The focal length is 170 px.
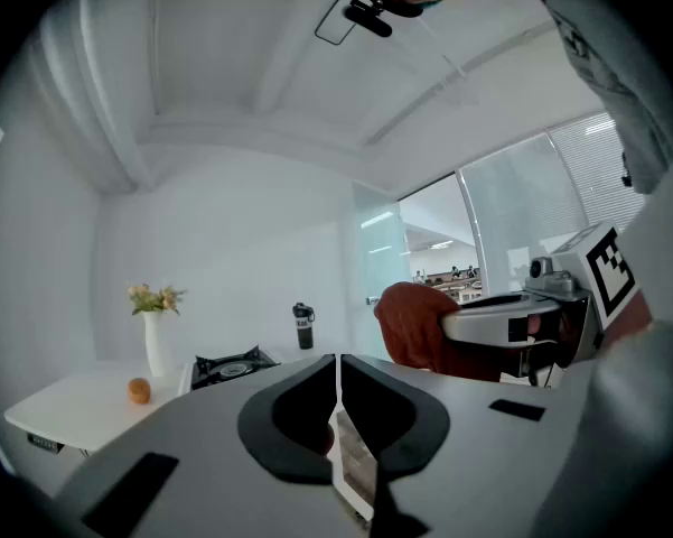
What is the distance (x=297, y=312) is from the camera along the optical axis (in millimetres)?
770

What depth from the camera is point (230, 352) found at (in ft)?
3.44

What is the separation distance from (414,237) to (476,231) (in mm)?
1357

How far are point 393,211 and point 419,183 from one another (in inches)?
19.87

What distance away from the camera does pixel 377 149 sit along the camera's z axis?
7.754 ft

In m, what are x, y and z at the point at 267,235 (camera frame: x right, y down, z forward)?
(-0.569, -0.272, 1.320)

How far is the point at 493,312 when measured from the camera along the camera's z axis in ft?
0.33

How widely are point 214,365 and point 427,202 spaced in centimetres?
272.2

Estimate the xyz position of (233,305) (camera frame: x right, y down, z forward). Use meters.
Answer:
(-0.755, 0.266, 1.117)

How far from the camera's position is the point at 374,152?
2.41 metres

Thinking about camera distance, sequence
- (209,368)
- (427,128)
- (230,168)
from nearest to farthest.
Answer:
(209,368) < (230,168) < (427,128)

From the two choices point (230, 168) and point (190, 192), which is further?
point (230, 168)

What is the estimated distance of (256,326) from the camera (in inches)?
46.48

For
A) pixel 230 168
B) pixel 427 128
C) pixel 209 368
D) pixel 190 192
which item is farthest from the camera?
pixel 427 128

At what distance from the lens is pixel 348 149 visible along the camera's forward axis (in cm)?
210.7

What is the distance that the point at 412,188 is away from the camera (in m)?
2.04

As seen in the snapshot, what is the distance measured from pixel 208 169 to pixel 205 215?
446 mm

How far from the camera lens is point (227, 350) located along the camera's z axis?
1.04 metres

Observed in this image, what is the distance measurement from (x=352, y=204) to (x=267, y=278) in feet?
3.99

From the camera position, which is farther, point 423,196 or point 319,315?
point 423,196

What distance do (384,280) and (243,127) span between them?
2319 mm

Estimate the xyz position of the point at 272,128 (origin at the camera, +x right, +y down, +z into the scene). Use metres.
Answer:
(-0.723, -1.596, 1.532)
